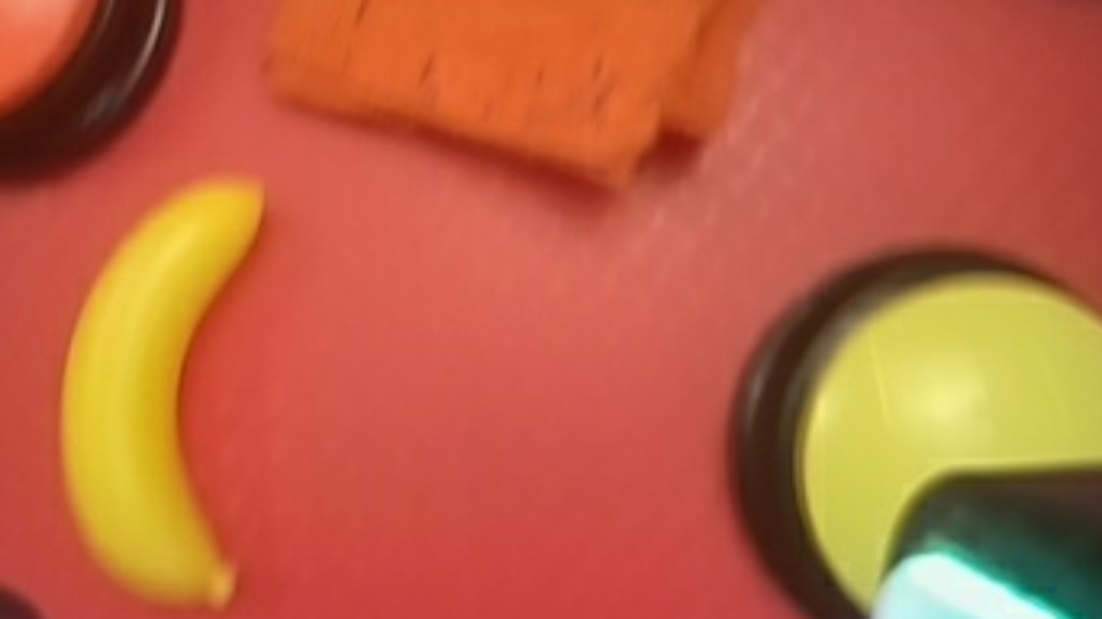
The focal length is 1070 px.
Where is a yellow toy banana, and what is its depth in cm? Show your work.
Pixel: (149, 540)
Edges: (140, 595), (171, 196)
Size in pixels = √((171 - 140)² + (595 - 196)²) = 400 px
Real size ≈ 8.6 cm
Distance = focal length · real size / size in pixels = 1070 · 8.6 / 400 = 23.0 cm
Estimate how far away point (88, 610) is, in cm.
23.8
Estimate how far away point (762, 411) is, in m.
0.222
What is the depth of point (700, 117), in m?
0.215
